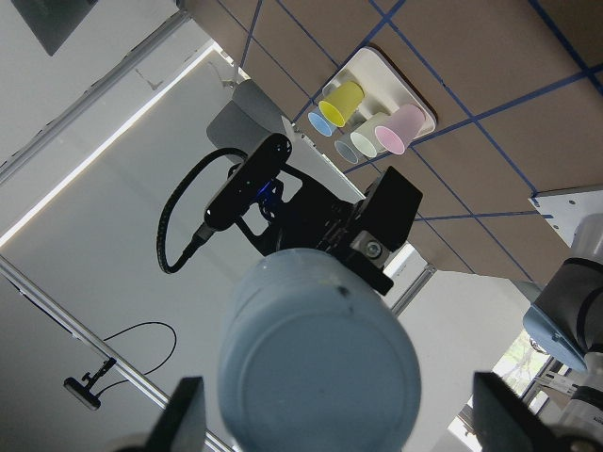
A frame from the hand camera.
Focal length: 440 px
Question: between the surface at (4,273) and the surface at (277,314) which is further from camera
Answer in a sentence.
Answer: The surface at (4,273) is the farther one.

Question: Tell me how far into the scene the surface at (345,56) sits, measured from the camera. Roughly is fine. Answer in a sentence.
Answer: The camera is 37 inches from the surface at (345,56).

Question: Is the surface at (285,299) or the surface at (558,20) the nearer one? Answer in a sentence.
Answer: That's the surface at (285,299).

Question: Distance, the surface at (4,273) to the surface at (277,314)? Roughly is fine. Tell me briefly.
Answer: Around 57 inches, point to point.

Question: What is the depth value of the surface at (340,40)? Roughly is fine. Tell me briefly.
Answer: Roughly 36 inches.

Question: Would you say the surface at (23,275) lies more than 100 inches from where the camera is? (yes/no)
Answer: no

